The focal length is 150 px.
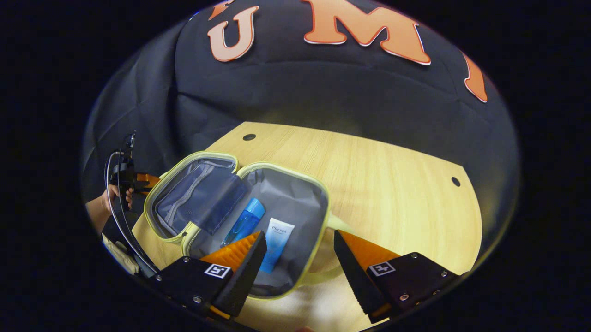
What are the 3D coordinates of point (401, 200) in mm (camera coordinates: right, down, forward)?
(279, 94, 319)

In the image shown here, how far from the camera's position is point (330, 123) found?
52.1 cm

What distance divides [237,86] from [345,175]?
563 mm

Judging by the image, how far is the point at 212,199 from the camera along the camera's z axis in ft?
0.84

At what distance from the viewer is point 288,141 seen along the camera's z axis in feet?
1.75

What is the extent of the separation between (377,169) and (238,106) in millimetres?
637

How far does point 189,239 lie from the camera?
185 mm

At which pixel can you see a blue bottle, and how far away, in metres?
(244, 221), 0.260 metres

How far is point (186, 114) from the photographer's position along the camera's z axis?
616mm

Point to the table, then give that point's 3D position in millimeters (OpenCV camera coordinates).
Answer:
(383, 184), at (243, 48, 365)

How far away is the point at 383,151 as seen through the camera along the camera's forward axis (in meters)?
0.47

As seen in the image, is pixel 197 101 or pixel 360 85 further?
pixel 197 101

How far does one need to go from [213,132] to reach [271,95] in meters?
0.45

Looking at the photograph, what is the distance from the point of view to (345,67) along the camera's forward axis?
0.31 metres

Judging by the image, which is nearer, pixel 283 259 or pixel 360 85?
pixel 283 259

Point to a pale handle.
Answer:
(337, 226)

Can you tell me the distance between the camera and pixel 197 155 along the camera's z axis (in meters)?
0.39

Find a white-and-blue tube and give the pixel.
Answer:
(277, 243)

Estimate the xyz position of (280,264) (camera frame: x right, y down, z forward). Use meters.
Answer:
(-0.030, 0.198, 0.217)

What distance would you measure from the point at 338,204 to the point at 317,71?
0.43m

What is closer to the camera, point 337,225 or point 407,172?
point 337,225
